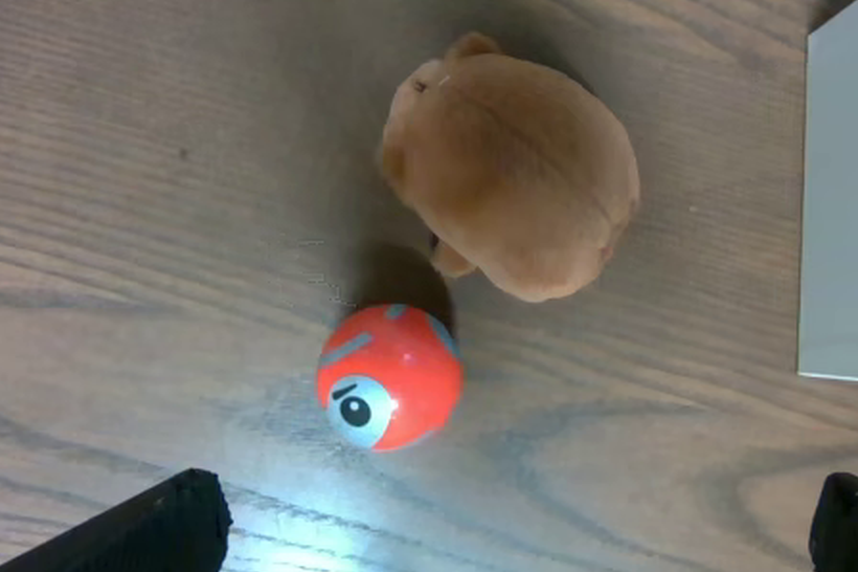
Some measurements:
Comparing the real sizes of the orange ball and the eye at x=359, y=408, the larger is the orange ball.
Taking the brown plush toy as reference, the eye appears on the left side in the photo.
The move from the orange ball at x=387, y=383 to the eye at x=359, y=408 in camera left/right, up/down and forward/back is 1 cm left, 1 cm down and 0 cm forward.
